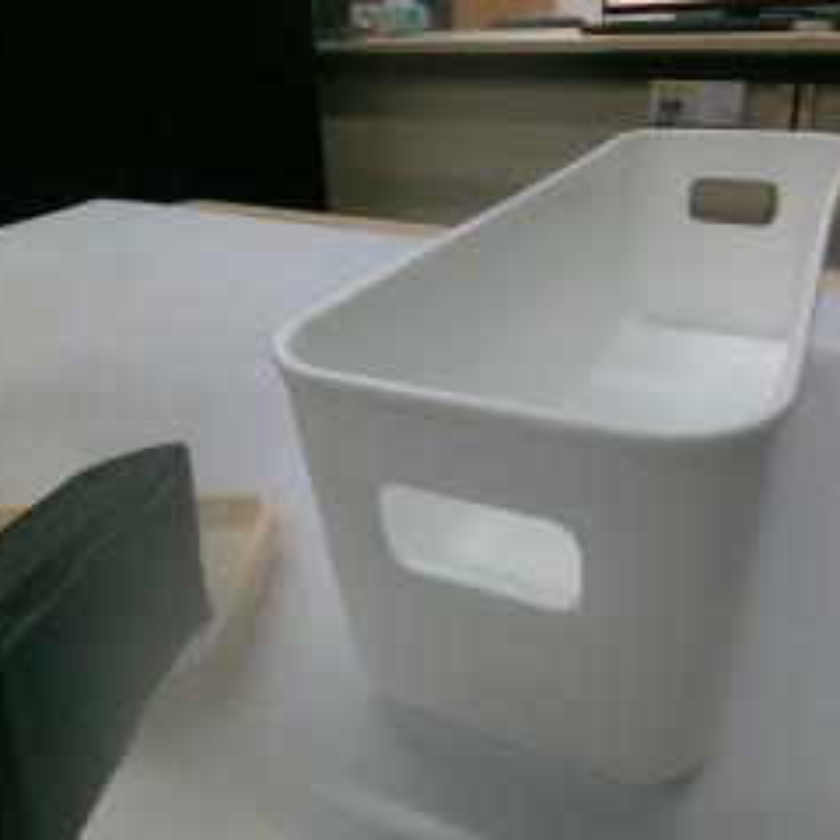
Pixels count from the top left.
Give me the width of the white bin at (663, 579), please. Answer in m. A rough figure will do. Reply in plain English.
Approximately 0.09 m.

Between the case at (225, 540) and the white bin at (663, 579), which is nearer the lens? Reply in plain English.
the white bin

